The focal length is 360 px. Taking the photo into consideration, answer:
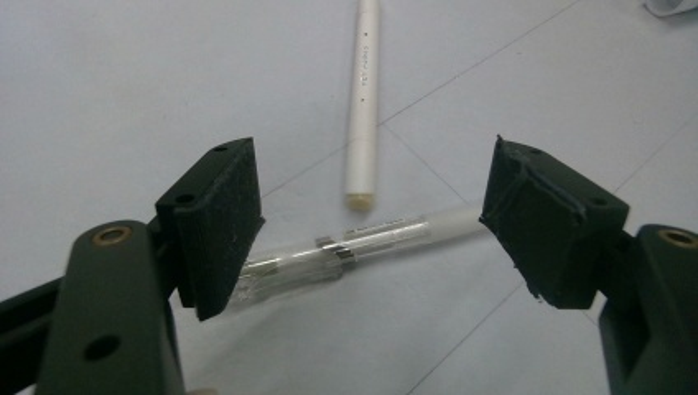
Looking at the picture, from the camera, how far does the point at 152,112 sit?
0.17 meters

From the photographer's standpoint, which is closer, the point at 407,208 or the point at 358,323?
the point at 358,323

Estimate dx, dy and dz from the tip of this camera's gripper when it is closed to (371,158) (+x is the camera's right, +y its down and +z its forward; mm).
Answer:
(5, -13, 51)

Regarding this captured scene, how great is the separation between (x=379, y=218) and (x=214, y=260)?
0.268ft

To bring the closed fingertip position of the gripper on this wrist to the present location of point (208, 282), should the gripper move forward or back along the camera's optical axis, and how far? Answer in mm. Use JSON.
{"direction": "back", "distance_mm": 27}

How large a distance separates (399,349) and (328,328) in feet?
0.09

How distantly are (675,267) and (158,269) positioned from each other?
9.5 cm

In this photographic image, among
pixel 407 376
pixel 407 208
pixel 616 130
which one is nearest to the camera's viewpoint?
pixel 407 376

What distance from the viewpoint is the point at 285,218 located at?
14.9cm

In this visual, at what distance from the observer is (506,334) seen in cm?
12.7

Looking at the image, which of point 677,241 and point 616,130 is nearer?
point 677,241

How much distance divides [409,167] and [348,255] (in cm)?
5.4

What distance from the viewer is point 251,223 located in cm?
10.5

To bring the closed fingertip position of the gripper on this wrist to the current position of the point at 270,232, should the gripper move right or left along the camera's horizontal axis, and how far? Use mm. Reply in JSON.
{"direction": "left", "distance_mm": 37}

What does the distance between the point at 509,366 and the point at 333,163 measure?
10.5cm

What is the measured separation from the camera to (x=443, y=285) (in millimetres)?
136

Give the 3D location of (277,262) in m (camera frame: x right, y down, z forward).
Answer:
(-0.027, 0.024, 0.133)

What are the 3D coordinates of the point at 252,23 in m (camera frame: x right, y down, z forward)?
(-0.057, -0.103, 0.210)

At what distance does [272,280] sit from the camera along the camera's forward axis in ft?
0.43

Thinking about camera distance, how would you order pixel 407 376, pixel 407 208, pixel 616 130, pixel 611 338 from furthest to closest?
1. pixel 616 130
2. pixel 407 208
3. pixel 407 376
4. pixel 611 338

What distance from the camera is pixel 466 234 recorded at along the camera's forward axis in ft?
0.48

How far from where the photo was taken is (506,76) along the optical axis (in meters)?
0.19

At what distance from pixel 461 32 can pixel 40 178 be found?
0.23m

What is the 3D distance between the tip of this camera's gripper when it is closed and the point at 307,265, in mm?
44

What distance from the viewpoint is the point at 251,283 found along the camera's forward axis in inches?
5.13

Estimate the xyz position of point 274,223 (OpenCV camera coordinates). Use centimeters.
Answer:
(-3.1, 1.0, 14.8)

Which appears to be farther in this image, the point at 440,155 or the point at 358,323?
the point at 440,155
